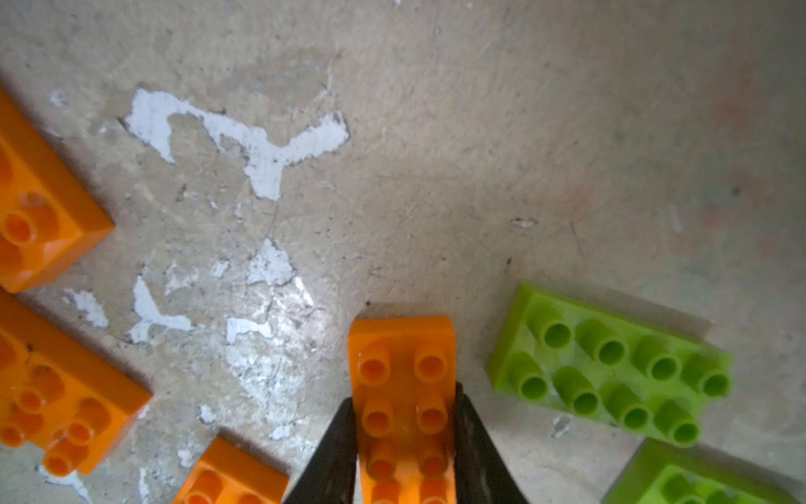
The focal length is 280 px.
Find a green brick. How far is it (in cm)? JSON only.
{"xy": [586, 363], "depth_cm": 8.4}
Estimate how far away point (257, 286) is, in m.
0.090
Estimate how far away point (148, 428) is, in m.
0.104
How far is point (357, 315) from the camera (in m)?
0.092
